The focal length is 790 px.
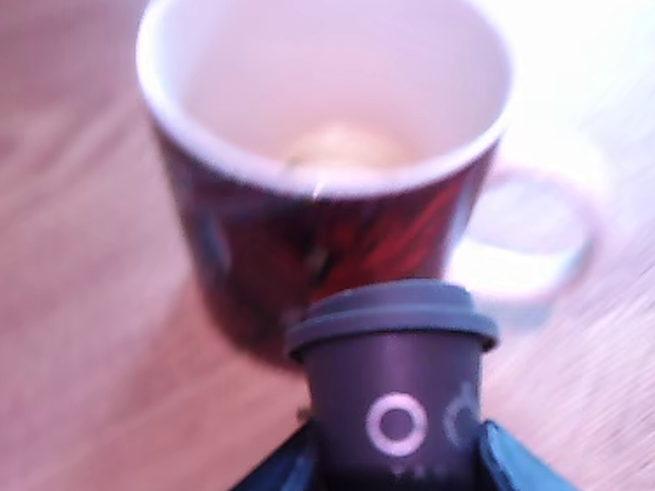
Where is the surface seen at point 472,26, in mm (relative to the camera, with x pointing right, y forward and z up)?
(34, 186, 51)

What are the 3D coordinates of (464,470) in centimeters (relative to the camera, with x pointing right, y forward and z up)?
(2.0, 11.4, -3.3)

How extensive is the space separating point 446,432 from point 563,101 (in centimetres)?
20.5

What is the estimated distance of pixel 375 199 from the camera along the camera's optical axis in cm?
15.0

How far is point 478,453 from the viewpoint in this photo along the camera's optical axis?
0.118 metres

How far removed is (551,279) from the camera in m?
0.200

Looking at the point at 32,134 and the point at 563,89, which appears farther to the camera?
the point at 563,89

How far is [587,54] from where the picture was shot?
30.8cm

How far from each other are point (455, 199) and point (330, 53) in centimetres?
6.9

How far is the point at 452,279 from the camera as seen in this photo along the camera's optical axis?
0.206m

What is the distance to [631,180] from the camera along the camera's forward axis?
0.266m

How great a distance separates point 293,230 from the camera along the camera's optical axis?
0.518 ft

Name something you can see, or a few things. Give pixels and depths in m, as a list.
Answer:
- cup [323, 145]: 0.228 m

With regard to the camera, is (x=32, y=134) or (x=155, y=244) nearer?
(x=155, y=244)

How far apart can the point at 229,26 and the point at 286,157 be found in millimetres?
43

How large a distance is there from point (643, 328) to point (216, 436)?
125 mm

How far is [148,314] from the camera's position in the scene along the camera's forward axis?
0.221m

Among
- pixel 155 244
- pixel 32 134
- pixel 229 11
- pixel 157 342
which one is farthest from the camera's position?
pixel 32 134
